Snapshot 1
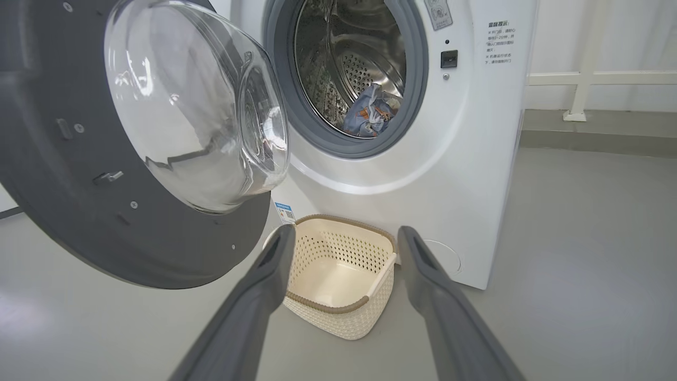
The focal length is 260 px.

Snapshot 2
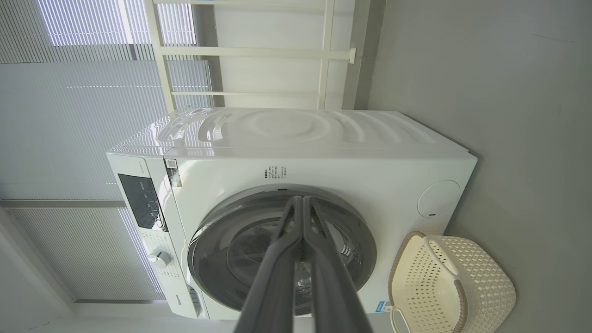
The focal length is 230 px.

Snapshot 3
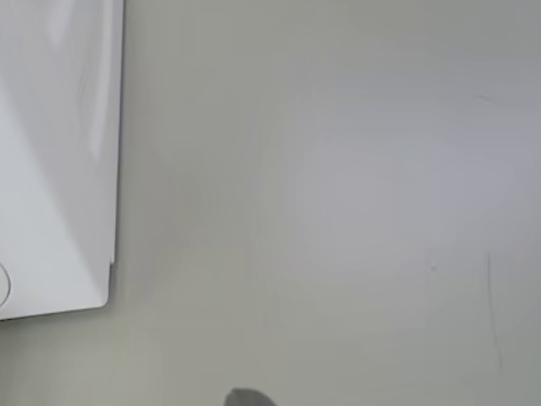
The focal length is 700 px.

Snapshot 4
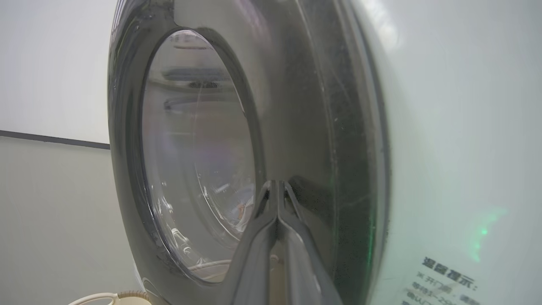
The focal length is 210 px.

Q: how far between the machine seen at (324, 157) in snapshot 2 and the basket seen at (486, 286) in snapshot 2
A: 36.3 cm
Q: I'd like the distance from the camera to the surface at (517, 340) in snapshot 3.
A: 41.6 cm
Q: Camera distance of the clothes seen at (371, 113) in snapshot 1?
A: 52.7 cm
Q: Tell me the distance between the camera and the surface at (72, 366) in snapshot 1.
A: 54.6 cm
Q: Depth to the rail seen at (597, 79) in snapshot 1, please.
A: 77.5 cm
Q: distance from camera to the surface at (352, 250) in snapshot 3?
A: 46.4 cm
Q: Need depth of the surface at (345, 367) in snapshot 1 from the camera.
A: 45.1 cm
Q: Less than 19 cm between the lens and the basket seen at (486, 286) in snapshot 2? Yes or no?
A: no
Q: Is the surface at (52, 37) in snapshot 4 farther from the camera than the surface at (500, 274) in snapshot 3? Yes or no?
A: yes
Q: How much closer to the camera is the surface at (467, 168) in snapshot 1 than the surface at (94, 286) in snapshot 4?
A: 11.0 cm
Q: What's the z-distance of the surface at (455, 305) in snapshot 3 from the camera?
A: 43.3 cm
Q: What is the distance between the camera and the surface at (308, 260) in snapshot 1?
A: 65.3 cm
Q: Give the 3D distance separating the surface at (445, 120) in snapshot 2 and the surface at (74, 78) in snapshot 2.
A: 170.8 cm
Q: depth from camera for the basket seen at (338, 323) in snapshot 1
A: 42.6 cm
